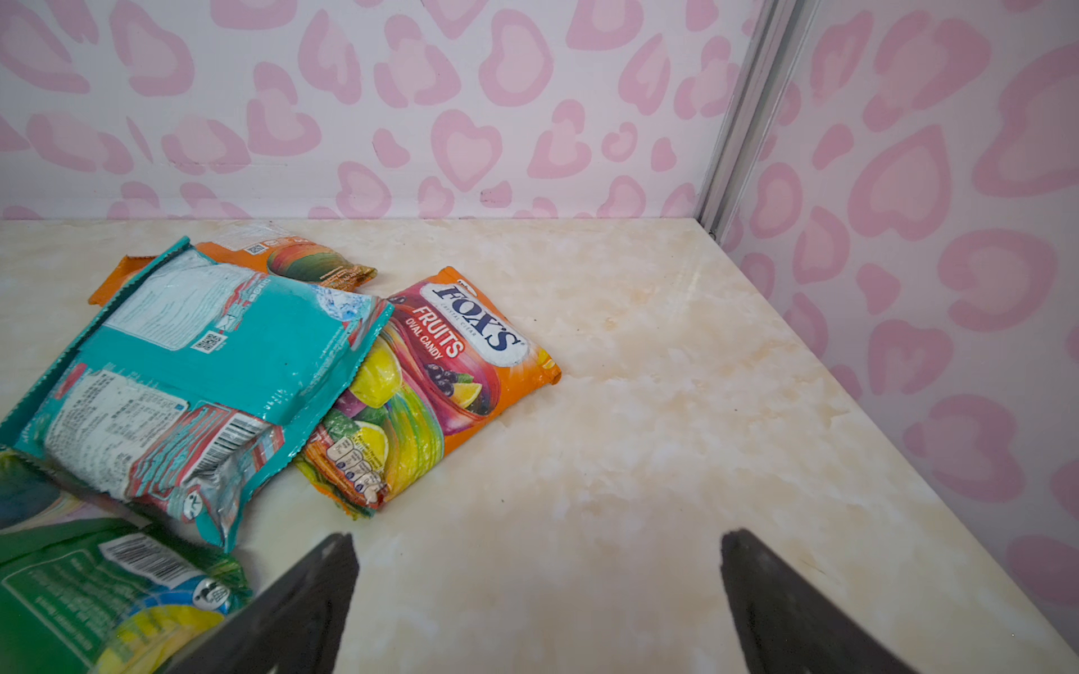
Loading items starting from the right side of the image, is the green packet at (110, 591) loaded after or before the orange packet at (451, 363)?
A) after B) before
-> A
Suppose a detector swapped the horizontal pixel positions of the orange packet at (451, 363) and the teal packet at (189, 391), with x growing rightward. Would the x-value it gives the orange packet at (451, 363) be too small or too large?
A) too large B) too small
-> B
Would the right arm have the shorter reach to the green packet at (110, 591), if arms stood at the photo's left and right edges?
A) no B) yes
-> A
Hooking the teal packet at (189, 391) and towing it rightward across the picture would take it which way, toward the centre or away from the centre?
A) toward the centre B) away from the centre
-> A
